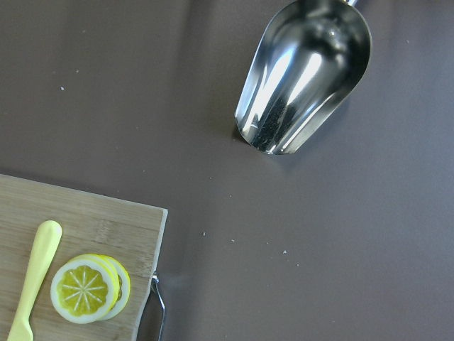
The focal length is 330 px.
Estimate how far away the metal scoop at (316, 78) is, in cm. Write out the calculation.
Real span ≈ 9.2 cm
Opposite edges: (255, 54), (349, 92)
Span in the image = √((349 − 255)² + (92 − 54)²) = 101 px
Depth = focal length × real span / span in the image = 330 × 9.2 / 101 = 30.1 cm
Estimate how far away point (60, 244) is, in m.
0.308
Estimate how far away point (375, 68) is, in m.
0.326
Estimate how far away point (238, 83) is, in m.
0.330
